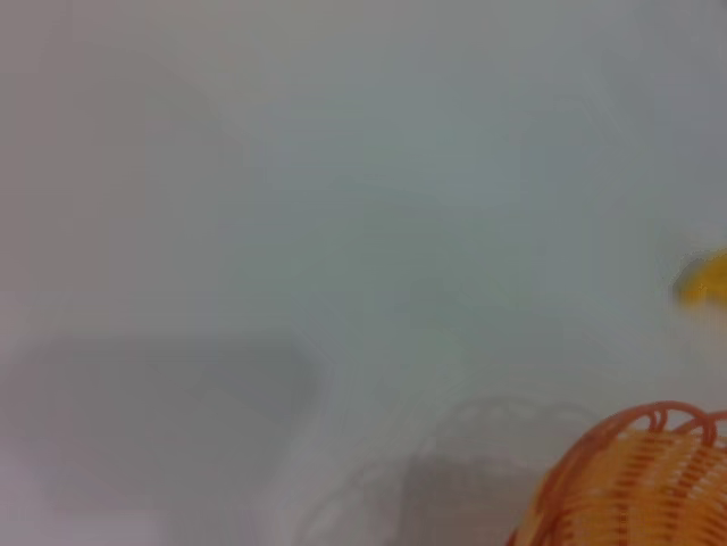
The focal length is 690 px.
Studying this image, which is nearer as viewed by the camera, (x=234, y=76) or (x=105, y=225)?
(x=105, y=225)

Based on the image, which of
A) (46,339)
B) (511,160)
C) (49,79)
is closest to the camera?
(46,339)

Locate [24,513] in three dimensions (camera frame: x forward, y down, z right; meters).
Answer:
(0.200, 0.068, -0.095)

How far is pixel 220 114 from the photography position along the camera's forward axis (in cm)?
32.2

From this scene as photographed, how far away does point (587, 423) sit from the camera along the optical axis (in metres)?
0.327

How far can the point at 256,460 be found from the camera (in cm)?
24.1

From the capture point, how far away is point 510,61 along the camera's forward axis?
474 mm

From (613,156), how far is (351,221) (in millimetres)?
237

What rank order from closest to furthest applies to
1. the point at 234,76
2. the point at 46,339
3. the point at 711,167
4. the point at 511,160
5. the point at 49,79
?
the point at 46,339 < the point at 49,79 < the point at 234,76 < the point at 511,160 < the point at 711,167

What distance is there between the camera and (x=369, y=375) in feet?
0.926

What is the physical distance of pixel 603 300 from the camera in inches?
15.12

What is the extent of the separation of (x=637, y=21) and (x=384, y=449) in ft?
1.693

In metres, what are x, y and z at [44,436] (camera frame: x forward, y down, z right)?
(0.214, 0.049, -0.095)

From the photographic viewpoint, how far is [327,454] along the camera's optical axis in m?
0.255

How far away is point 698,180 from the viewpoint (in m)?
0.513

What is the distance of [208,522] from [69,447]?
0.049m

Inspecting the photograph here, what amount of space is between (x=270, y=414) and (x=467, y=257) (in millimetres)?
144

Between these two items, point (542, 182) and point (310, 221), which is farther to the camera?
point (542, 182)

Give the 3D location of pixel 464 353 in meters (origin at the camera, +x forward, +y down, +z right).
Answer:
(0.314, 0.035, 0.049)

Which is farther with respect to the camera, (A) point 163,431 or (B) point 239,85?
(B) point 239,85

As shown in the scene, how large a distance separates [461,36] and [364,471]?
31.4 cm

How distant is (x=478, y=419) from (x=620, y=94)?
0.337m

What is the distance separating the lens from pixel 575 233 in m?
0.404
